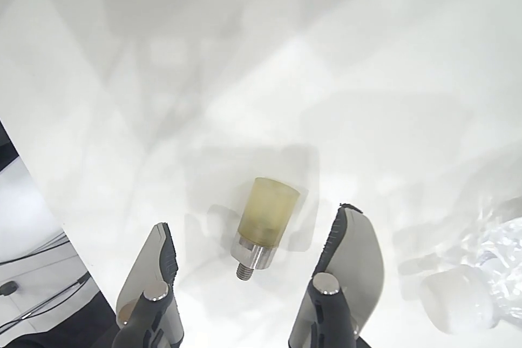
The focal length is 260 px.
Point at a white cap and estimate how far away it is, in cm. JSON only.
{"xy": [451, 301], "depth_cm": 12.0}
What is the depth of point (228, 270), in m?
0.18
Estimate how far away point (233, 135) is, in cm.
14.7
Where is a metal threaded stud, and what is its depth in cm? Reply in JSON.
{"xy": [265, 224], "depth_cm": 14.1}
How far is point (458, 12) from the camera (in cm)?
10.9
